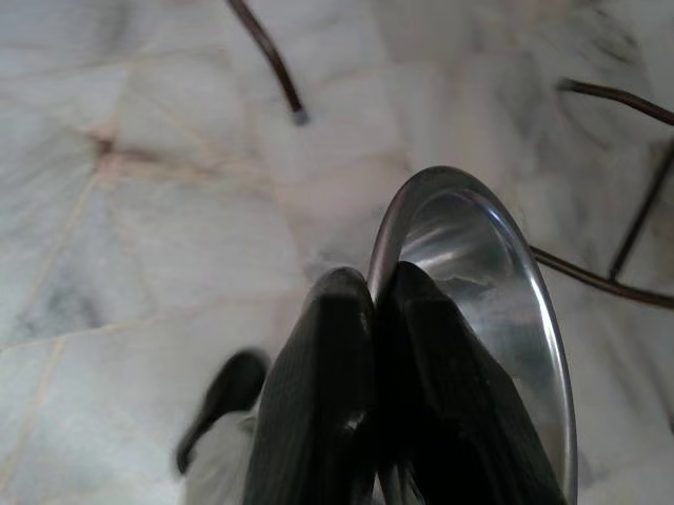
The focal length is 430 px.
Question: Let me check the distance from the surface at (x=342, y=308) to the small shiny steel bowl at (x=480, y=305). I need it in inches.
Answer: 4.9in.

Question: How much deeper does the small shiny steel bowl at (x=480, y=305) sit in the image than the surface at (x=342, y=308)? I need it in inches.
Answer: 4.3in.

Question: Please report the distance between the lens and the surface at (x=274, y=57). I need it in inches.
Answer: 26.0in.

Question: Which of the two, the surface at (x=574, y=141) or the surface at (x=354, y=355), is further from the camera?
Answer: The surface at (x=574, y=141).

Question: how far the surface at (x=574, y=141) from the surface at (x=354, y=355)
I need it in inches.
Answer: 40.2in.

